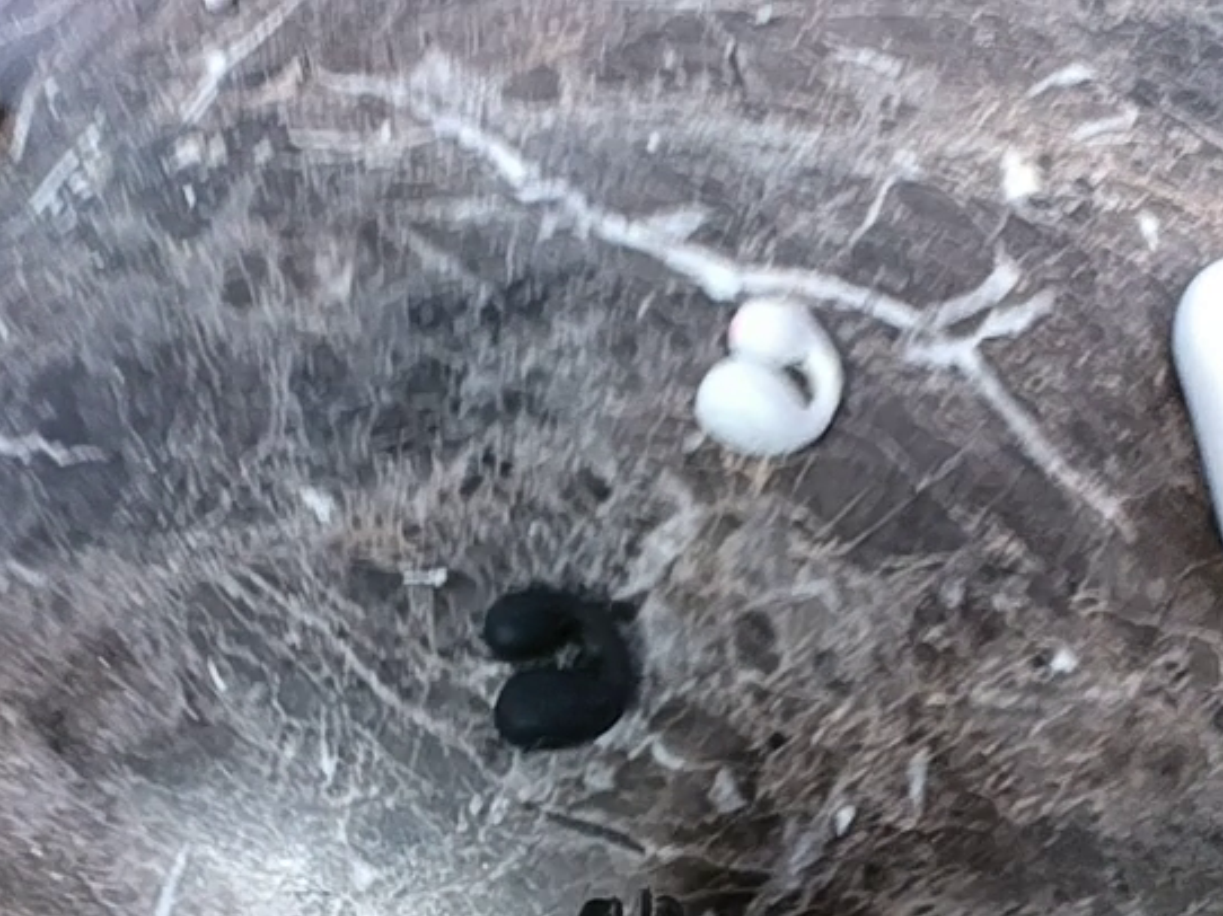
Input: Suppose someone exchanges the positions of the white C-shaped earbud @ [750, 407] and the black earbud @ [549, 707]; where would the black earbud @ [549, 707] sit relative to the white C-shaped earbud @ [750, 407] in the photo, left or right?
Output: Right.
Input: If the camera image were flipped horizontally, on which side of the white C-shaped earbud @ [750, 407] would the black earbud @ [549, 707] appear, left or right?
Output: Right.
